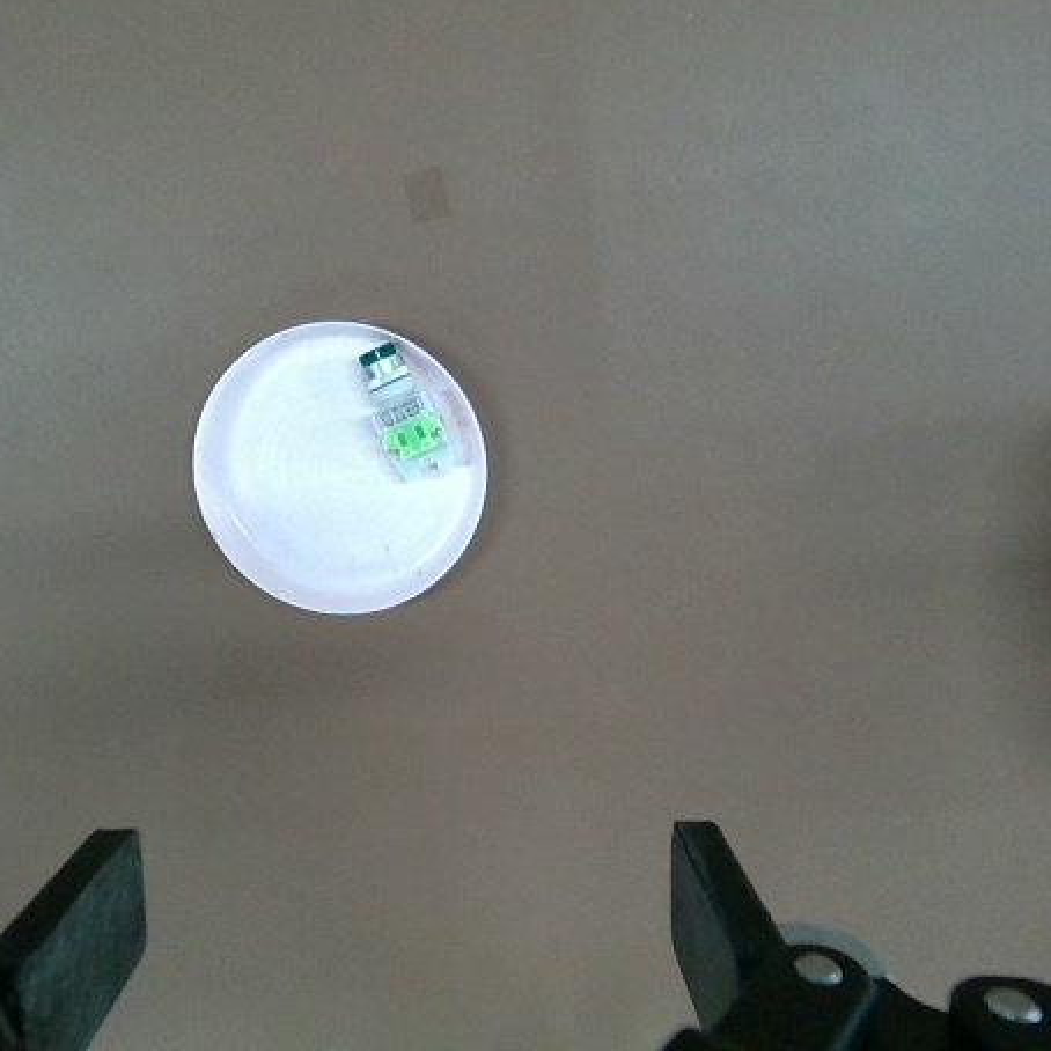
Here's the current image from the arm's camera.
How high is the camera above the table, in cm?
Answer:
About 56.6 centimetres
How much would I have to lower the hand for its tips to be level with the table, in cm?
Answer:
About 41.7 centimetres
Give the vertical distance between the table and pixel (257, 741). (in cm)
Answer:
About 0.0 centimetres
